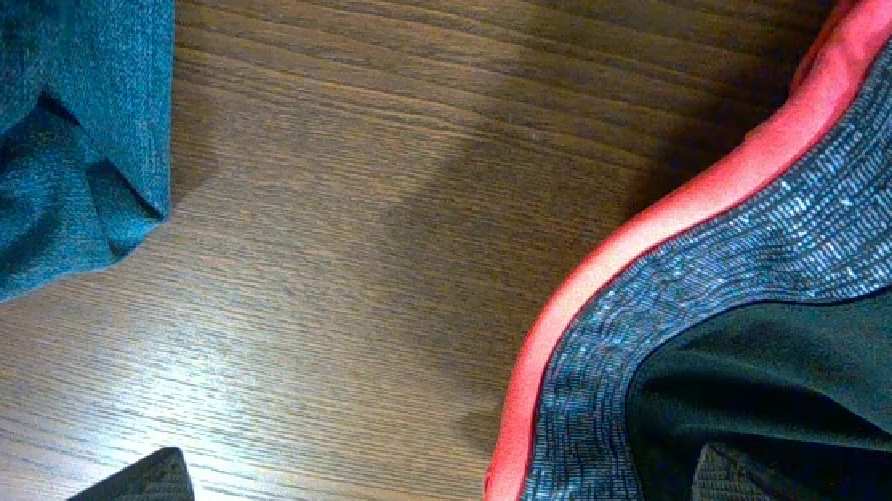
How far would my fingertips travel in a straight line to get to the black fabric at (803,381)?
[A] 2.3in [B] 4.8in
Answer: B
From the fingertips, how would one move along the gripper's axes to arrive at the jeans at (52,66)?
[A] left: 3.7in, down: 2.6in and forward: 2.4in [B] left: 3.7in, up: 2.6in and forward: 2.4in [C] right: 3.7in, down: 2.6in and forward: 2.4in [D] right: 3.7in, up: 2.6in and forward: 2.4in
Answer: B
